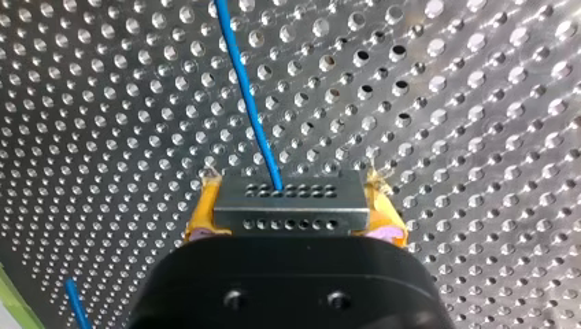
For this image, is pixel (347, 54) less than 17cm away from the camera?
no
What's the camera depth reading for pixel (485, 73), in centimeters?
Around 22.1cm.
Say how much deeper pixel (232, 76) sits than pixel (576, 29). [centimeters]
About 6.5cm further away.
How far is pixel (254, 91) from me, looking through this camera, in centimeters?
26.4cm from the camera.
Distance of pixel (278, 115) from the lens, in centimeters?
26.8cm from the camera.
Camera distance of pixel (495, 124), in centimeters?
Its depth is about 23.4cm.
